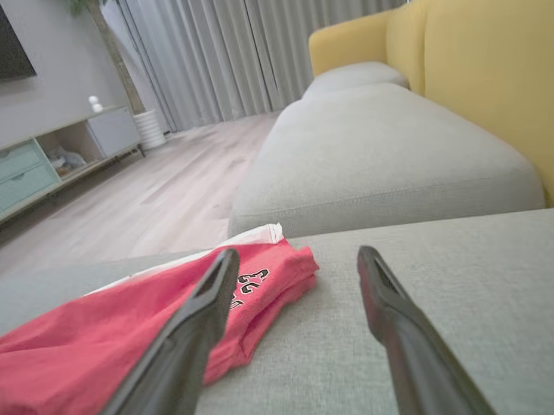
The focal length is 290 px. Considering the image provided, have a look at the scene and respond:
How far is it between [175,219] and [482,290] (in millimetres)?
1392

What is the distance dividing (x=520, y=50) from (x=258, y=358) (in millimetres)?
688

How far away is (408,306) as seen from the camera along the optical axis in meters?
0.077

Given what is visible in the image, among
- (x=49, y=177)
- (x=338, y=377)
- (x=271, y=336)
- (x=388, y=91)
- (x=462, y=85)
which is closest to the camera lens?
(x=338, y=377)

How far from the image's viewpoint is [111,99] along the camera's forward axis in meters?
3.031

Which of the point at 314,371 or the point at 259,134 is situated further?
the point at 259,134

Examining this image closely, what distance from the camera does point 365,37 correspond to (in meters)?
2.308

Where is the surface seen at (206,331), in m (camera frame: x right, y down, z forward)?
(-0.018, 0.032, 0.074)

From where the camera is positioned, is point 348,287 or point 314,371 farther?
point 348,287

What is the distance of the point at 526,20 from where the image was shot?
1.642 ft

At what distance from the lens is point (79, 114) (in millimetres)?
2681

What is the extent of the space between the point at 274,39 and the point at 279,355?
11.559ft

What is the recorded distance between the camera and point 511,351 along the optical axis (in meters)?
0.159

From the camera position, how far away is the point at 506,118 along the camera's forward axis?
0.590m

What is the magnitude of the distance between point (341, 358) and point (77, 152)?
287.1 centimetres

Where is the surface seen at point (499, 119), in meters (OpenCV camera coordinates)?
(0.484, -0.192, 0.620)

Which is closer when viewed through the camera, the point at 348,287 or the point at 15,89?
the point at 348,287

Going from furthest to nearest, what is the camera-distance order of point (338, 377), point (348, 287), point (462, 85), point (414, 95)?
1. point (414, 95)
2. point (462, 85)
3. point (348, 287)
4. point (338, 377)

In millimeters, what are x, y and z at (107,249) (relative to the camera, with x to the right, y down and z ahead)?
(-747, 188, 1328)

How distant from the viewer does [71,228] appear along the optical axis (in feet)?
5.532

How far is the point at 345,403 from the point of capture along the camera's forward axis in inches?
6.19

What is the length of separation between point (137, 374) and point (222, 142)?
2724 millimetres

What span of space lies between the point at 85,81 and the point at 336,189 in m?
3.100
